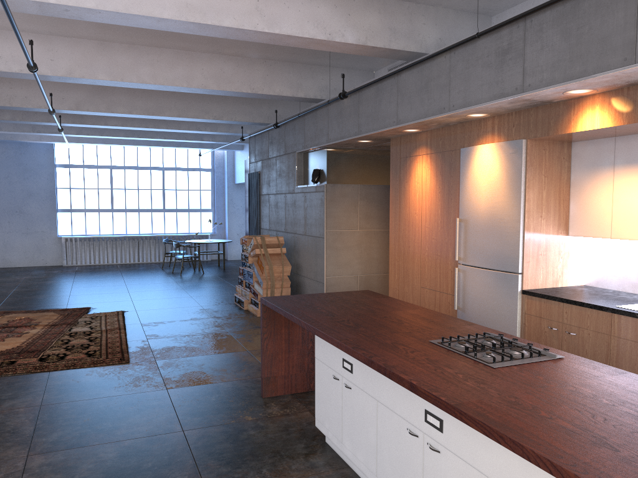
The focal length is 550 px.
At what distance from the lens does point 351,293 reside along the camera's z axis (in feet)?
17.9

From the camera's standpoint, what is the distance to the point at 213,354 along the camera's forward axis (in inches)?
266

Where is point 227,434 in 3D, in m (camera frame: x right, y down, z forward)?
(-0.92, 1.47, 4.41)

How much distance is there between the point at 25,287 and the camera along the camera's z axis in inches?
474

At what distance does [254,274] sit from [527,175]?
5.37 m

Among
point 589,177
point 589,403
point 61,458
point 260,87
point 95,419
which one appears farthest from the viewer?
point 260,87

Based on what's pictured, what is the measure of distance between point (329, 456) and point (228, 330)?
4332mm

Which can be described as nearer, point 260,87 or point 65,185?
point 260,87

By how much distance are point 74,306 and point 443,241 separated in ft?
23.1

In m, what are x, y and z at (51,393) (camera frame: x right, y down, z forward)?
(-2.83, 1.38, 5.36)

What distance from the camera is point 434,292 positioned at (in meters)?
6.51

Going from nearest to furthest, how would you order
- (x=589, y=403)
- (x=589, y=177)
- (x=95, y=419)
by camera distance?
(x=589, y=403), (x=95, y=419), (x=589, y=177)

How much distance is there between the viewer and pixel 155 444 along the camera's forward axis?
422cm

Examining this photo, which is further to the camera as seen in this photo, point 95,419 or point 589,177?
point 589,177

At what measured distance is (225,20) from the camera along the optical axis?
16.6ft

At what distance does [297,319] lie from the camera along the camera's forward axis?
4262mm

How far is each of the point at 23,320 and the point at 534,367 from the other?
26.6ft

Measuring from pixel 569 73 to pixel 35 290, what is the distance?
11.4 m

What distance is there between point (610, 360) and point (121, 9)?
4948 millimetres

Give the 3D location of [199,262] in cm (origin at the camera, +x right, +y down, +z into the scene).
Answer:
(-376, 30, 1454)

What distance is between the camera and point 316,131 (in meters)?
8.44

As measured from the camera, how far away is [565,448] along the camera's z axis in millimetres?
1994

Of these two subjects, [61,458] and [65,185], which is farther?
[65,185]
